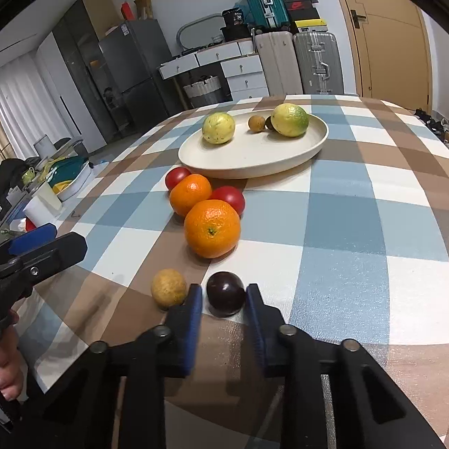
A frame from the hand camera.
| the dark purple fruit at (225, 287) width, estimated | 0.02 metres |
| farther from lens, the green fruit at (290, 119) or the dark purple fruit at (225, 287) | The green fruit |
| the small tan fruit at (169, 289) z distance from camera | 0.13 metres |
